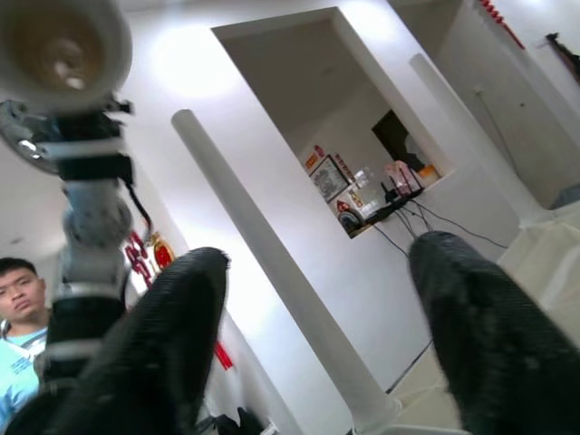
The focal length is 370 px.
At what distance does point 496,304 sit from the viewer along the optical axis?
0.220ft

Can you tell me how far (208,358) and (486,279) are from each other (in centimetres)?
6.1

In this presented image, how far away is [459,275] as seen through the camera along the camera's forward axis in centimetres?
7.5

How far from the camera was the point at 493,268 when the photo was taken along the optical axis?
0.074 m

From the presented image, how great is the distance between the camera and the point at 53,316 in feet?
1.043

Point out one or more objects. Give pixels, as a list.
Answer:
- person (20, 309)

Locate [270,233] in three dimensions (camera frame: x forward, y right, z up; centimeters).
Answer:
(43.4, -2.3, -2.5)

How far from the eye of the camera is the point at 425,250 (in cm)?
9.4

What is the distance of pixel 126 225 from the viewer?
339 mm

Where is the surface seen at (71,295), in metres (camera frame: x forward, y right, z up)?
(0.319, -0.193, -0.074)

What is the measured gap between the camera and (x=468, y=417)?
7.2 centimetres

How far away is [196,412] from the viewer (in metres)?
0.076
